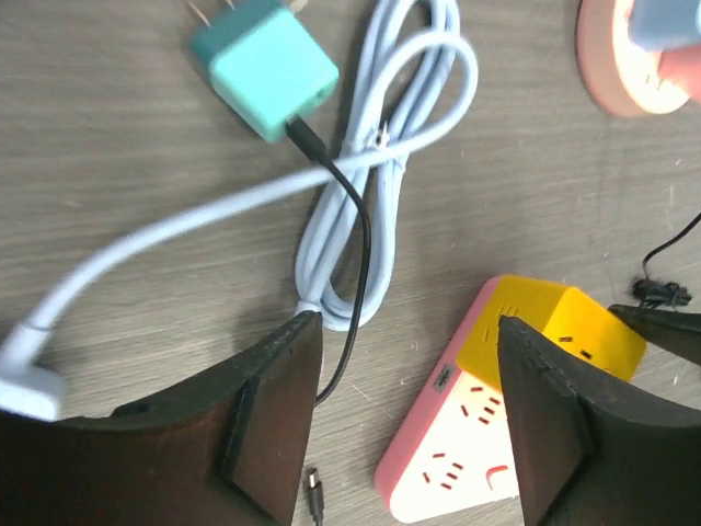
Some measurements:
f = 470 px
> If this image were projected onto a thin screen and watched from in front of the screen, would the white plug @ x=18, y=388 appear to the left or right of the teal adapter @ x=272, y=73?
left
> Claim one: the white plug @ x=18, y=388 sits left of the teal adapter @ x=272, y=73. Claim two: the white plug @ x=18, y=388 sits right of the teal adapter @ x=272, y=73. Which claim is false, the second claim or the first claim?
the second claim
